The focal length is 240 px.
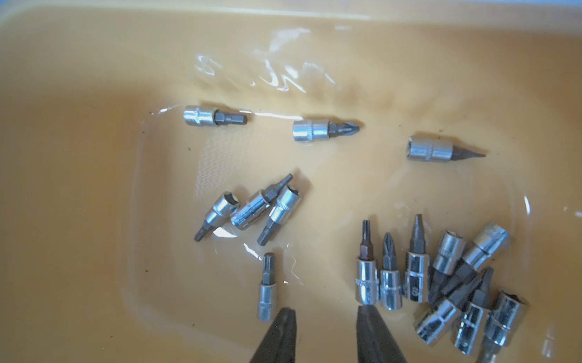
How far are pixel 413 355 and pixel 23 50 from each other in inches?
8.22

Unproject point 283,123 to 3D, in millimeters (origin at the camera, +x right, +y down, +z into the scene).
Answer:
(-4, -29, 128)

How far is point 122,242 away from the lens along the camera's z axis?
5.95 inches

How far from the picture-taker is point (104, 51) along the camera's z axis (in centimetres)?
10.2

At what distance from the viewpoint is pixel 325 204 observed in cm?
12.5

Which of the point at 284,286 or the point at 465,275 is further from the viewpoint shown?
the point at 284,286

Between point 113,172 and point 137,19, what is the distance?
9.1 centimetres

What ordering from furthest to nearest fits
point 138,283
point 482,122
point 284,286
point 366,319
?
point 138,283, point 284,286, point 482,122, point 366,319

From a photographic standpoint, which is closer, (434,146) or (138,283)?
(434,146)

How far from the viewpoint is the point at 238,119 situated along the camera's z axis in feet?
0.422

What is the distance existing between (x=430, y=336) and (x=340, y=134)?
101 mm

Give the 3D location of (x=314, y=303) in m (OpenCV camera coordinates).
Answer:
(0.013, 0.062, 0.127)

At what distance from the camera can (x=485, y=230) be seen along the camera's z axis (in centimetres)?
10.6

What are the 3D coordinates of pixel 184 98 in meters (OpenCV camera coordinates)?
(-0.060, -0.044, 0.136)

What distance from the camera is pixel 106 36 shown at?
95 millimetres

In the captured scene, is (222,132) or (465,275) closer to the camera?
(465,275)

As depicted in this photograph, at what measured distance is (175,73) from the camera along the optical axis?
118 millimetres

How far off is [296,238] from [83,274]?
0.404ft

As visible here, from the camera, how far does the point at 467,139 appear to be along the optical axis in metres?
0.105

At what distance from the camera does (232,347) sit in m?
0.142

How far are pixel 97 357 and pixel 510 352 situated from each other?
0.209m

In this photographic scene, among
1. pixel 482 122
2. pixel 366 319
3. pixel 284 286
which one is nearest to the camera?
pixel 366 319

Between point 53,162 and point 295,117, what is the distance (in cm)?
12.4
